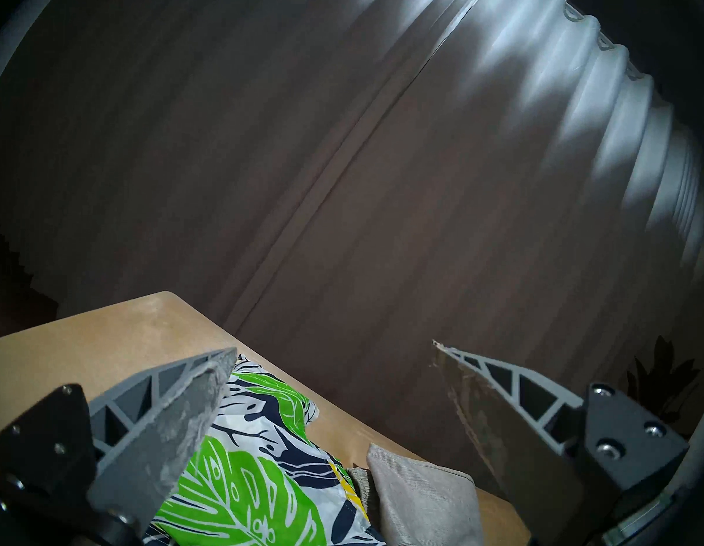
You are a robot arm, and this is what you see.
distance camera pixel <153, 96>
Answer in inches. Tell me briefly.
The range from the camera to pixel <153, 96> is 39.4 in.
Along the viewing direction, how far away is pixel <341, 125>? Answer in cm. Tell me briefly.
Pixel <341, 125> is at a depth of 104.6 cm.
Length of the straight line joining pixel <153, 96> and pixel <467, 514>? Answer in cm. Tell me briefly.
The vector from pixel <153, 96> to pixel <467, 514> has a length of 160.0 cm.
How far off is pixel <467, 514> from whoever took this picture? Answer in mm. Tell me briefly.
The estimated depth of pixel <467, 514> from the camera is 350 mm.
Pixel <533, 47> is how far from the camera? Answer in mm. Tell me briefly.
Pixel <533, 47> appears at a camera distance of 1053 mm.
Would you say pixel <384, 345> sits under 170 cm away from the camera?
Yes
